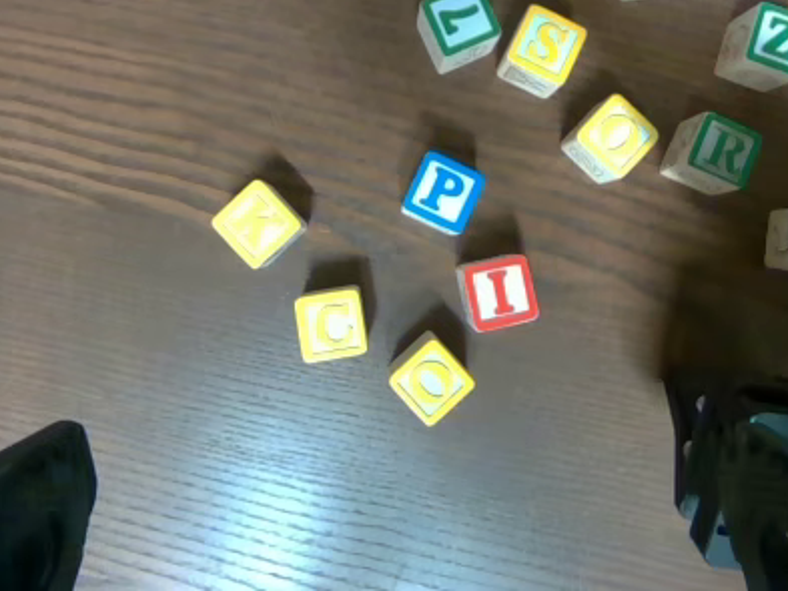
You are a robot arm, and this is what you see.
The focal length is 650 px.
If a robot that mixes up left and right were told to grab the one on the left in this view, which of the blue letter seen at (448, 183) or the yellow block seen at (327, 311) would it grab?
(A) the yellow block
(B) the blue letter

(B) the blue letter

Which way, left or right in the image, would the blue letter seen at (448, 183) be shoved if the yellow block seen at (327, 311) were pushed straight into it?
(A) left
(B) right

(B) right

